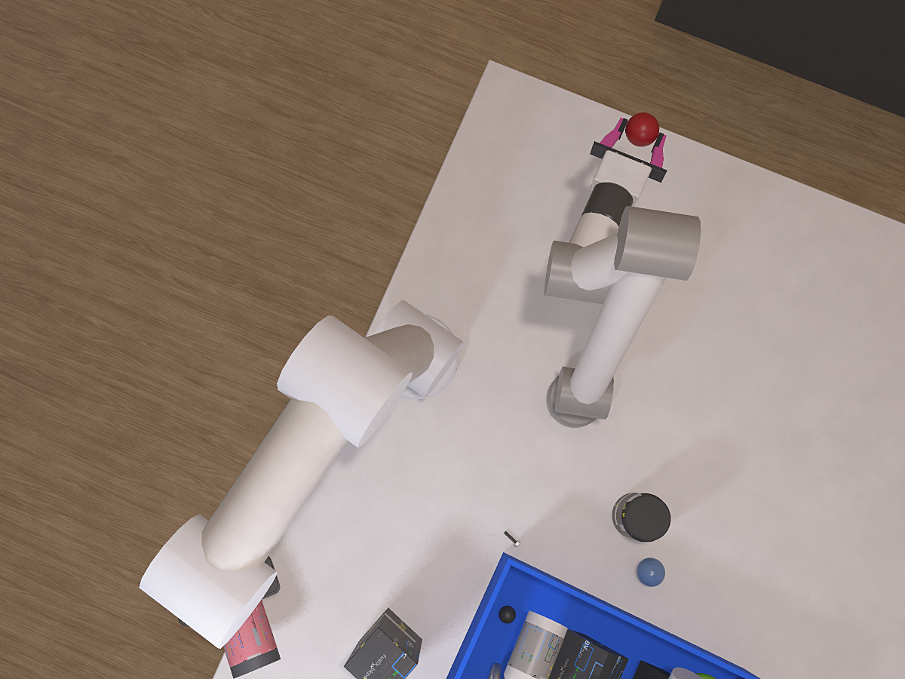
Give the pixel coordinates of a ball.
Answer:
[642,129]

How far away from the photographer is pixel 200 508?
2.138 metres

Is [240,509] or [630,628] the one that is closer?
[240,509]

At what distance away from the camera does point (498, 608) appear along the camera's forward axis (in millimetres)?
1329

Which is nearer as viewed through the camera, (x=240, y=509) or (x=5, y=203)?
(x=240, y=509)

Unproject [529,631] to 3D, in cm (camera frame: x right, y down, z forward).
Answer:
(10.6, 40.1, 120.5)

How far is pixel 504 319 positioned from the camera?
4.616ft

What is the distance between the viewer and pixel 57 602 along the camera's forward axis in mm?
2100

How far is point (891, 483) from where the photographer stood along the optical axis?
136.5cm

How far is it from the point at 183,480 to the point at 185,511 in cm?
7.5

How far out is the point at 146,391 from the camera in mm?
2186

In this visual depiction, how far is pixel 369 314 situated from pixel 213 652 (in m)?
0.894

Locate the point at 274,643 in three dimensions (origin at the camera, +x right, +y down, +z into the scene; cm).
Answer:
(-24.2, 41.4, 119.0)

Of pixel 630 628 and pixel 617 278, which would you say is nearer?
pixel 617 278

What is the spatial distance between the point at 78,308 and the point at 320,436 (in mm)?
1530

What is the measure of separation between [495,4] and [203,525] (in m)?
1.820

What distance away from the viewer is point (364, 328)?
7.264 feet

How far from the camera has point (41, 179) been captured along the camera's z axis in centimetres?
227.7
